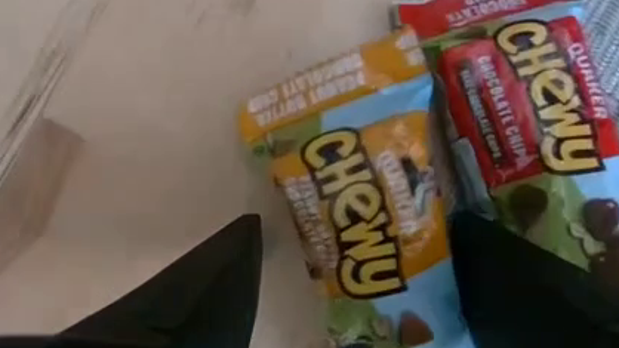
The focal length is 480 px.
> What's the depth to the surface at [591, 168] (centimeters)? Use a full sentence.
The surface at [591, 168] lies at roughly 8.9cm from the camera.
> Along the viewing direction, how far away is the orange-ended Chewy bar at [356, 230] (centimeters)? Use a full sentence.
The distance between the lens and the orange-ended Chewy bar at [356, 230] is 9.0cm.
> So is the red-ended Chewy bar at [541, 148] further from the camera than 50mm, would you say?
Yes
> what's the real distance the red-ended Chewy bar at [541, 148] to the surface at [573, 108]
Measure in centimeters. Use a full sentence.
The distance from the red-ended Chewy bar at [541, 148] to the surface at [573, 108] is 1.0cm.
